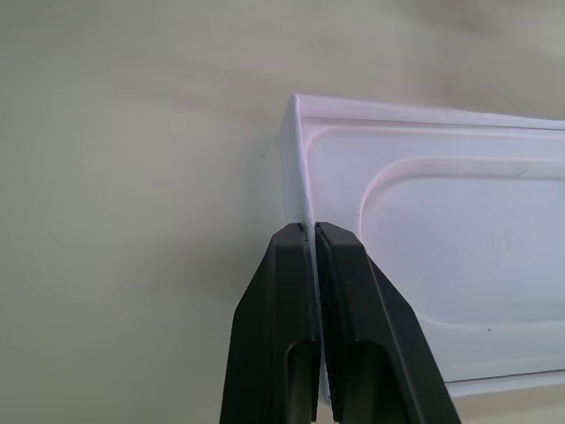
Q1. Which would the camera see as farther away: point [422, 344] or point [216, 243]?
A1. point [216, 243]

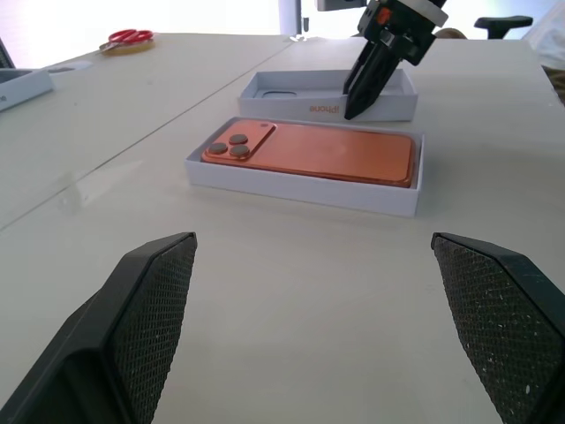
Q2. Which would the camera see as farther away: point [379, 113] or point [89, 181]?
A2. point [379, 113]

